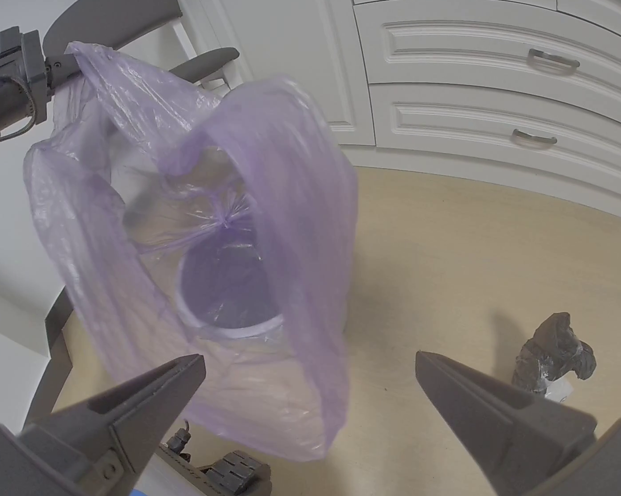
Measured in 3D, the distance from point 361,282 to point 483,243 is 0.288 m.
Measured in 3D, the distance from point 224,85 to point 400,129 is 0.431 m.
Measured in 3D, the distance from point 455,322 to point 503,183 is 0.420 m.
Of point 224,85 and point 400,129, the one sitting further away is point 400,129.
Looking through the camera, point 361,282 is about 0.469 m away.
